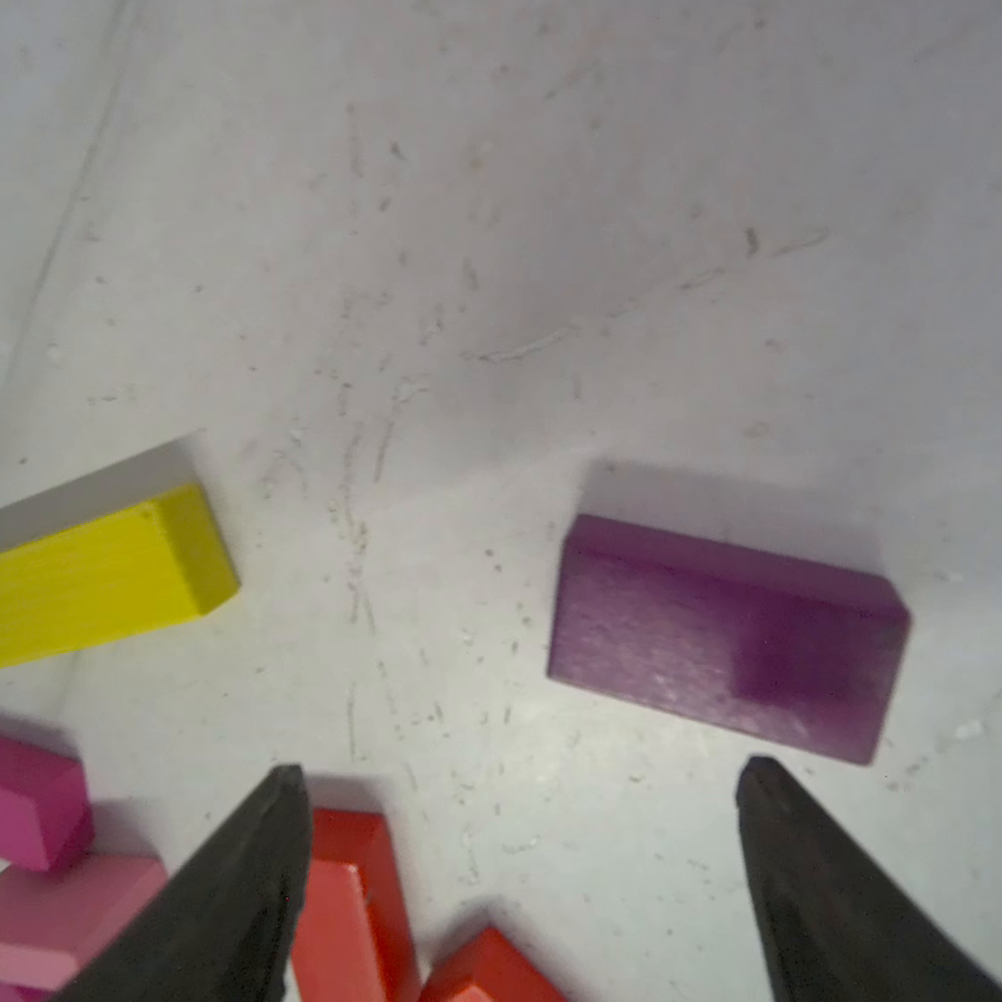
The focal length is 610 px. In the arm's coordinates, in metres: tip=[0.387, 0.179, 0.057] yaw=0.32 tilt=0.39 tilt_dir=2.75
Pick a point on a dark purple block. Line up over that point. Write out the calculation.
Dark purple block: pixel (724, 638)
Where the gripper would land: (564, 694)
Error right in the picture ~ 0.029 m
Error up in the picture ~ 0.016 m
Picture right, in the arm's axes = (cos(yaw), sin(yaw)) = (cos(0.32), sin(0.32)) = (0.949, 0.315)
Picture up, in the arm's axes = (-sin(yaw), cos(yaw)) = (-0.315, 0.949)
Move = error right * picture right + error up * picture up = 0.029 * (0.949, 0.315) + 0.016 * (-0.315, 0.949) = (0.022, 0.024) m
Goal = tip + move = (0.387, 0.179) + (0.022, 0.024) = (0.409, 0.203) m
Length of the move = sqrt(0.022**2 + 0.024**2) = 0.033 m
Already lined up (within 0.02 m)? 0.033 >= 0.02, so no
